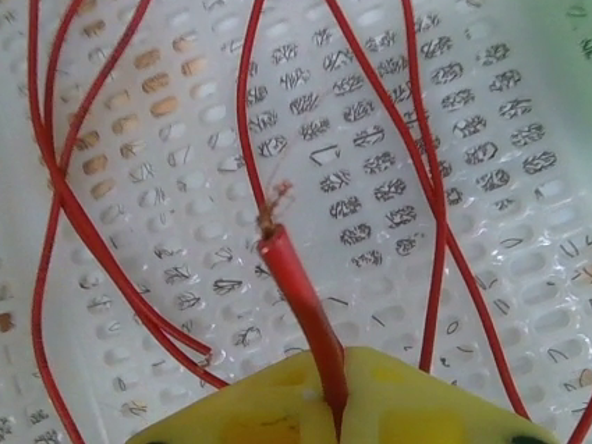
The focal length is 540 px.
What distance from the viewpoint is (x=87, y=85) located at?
0.657 feet

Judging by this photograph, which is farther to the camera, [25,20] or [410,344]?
[25,20]

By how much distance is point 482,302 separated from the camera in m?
0.169

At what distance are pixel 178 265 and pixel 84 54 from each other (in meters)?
0.085

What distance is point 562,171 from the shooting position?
0.165 metres

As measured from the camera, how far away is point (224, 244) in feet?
0.625

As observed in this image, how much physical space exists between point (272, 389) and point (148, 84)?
14.5 cm

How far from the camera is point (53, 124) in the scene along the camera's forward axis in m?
0.203

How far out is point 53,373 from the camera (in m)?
0.195

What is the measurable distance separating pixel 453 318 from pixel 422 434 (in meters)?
0.104

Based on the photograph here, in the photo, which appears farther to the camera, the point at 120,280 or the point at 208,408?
the point at 120,280

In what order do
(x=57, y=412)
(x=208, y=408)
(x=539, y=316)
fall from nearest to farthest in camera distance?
(x=208, y=408)
(x=539, y=316)
(x=57, y=412)

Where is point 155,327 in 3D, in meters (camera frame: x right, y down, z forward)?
(-0.048, 0.036, 0.192)

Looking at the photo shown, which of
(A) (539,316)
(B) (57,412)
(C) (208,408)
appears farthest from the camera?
(B) (57,412)

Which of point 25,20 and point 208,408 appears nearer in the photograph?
point 208,408

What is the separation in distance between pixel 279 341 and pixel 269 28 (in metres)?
0.107

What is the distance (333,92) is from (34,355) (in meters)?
0.136

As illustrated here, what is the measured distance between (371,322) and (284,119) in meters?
0.074

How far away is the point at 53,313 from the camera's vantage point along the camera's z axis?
0.201 m

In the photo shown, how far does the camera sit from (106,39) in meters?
0.198

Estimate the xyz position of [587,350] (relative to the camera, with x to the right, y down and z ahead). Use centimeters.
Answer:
(9.0, 4.0, 16.5)

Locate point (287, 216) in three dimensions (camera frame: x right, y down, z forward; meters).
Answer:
(-0.003, -0.002, 0.185)

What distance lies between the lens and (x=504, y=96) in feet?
0.553
